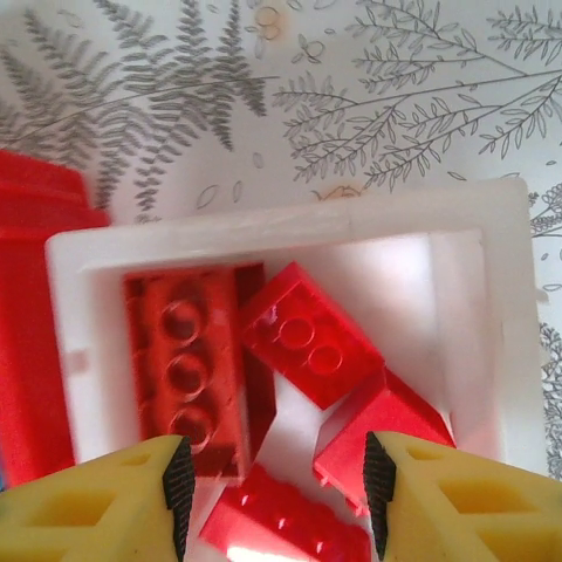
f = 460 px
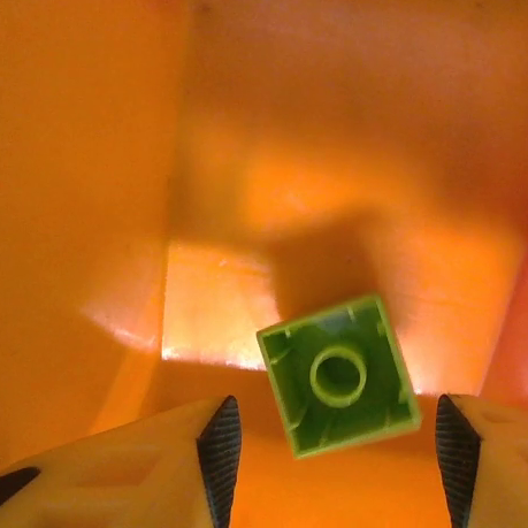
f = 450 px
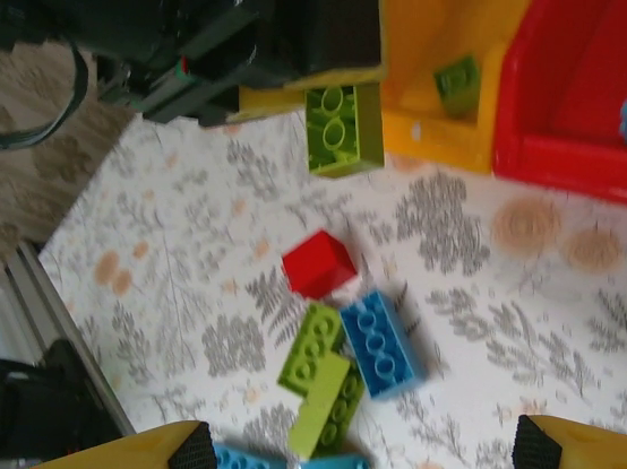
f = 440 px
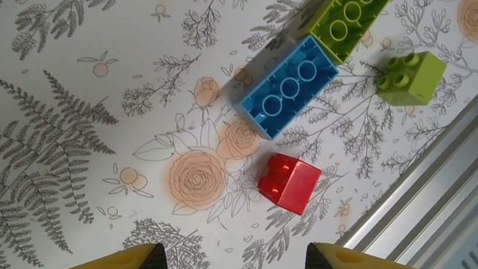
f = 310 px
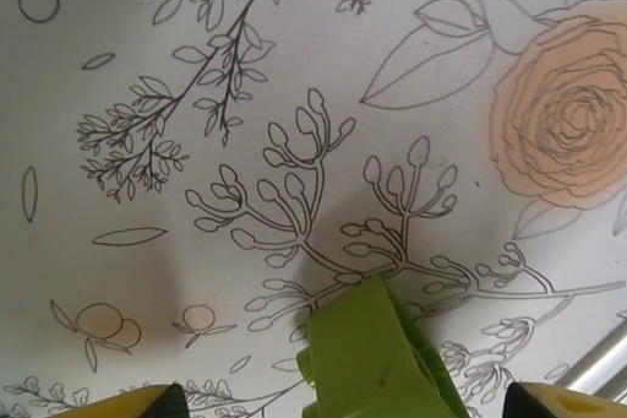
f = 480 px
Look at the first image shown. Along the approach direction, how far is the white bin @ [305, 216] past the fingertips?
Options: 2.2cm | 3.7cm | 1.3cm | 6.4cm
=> 3.7cm
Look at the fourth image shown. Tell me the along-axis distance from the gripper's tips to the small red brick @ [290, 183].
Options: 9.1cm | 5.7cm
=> 9.1cm
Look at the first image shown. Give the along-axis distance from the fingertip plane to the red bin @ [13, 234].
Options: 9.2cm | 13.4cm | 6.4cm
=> 6.4cm
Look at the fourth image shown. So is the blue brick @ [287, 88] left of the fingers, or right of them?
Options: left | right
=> right
